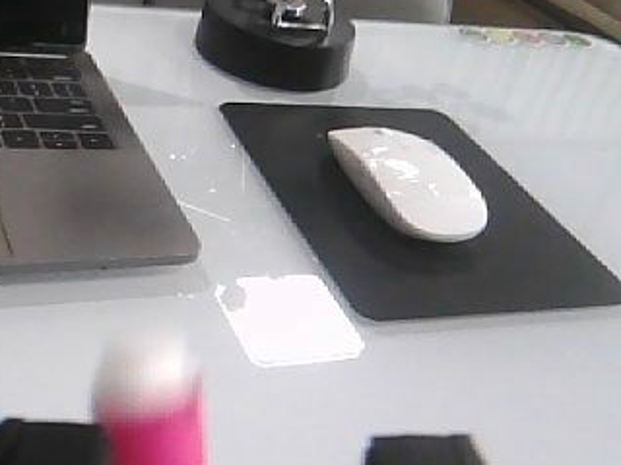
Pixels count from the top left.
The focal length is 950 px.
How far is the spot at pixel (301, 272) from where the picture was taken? Close to 17.6 in.
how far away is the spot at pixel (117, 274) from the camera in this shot The depth is 16.0 in.
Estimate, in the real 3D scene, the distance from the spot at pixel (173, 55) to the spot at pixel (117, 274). I'd say 9.9 in.
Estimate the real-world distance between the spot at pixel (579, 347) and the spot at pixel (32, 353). ~9.9 in
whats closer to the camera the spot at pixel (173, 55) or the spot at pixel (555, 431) Pretty sure it's the spot at pixel (555, 431).
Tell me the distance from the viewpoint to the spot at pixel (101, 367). About 14.1 in from the camera.
